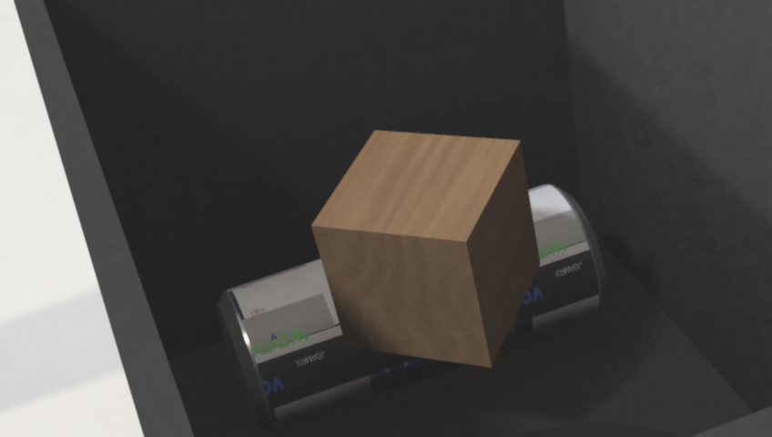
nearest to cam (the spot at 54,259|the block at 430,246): The block at 430,246
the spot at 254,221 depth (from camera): 52.3 cm
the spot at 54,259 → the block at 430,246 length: 26.5 cm
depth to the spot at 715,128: 43.0 cm
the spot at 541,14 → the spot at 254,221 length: 13.3 cm
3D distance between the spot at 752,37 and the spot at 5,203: 39.9 cm
